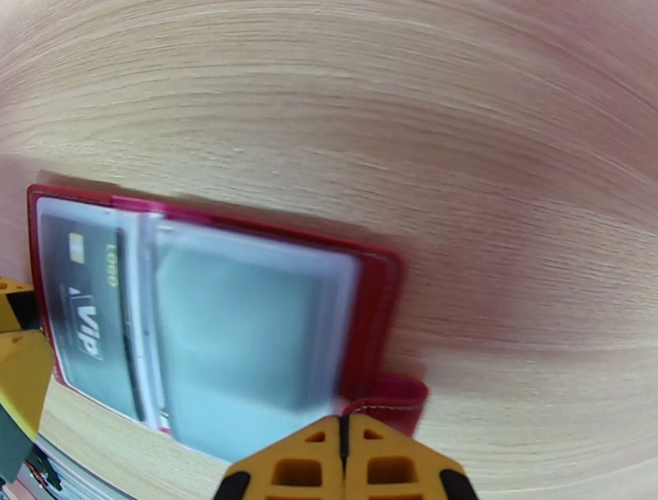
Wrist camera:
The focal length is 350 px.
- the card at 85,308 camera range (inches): 4.2
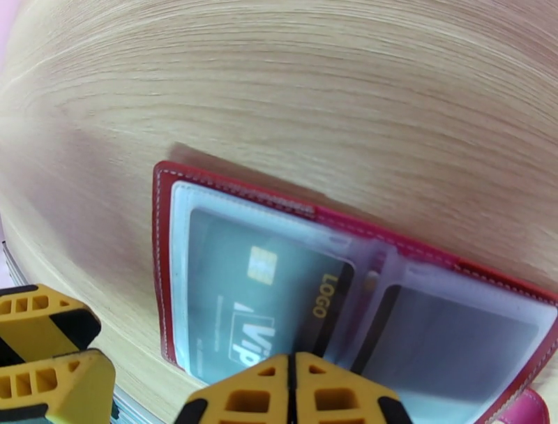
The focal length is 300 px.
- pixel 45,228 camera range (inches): 6.9
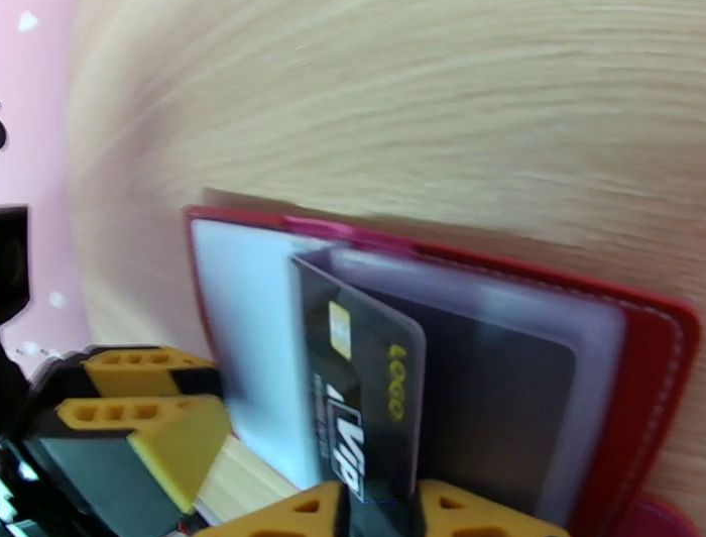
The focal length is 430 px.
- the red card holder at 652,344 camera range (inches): 2.2
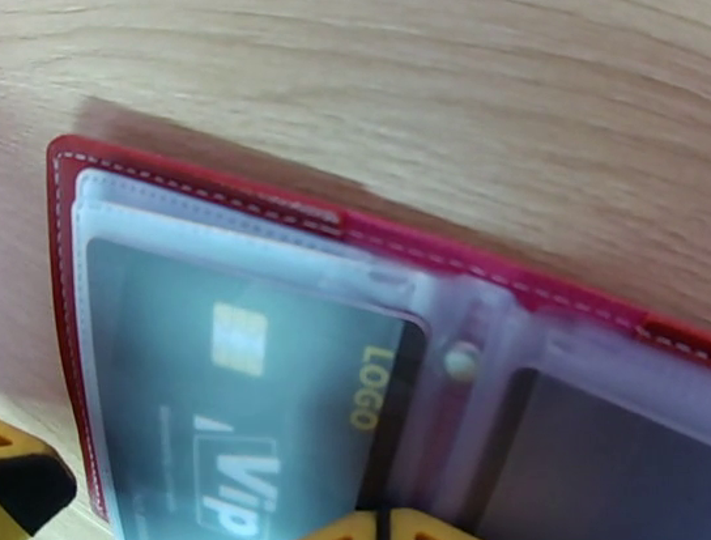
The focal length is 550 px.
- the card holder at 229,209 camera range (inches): 3.1
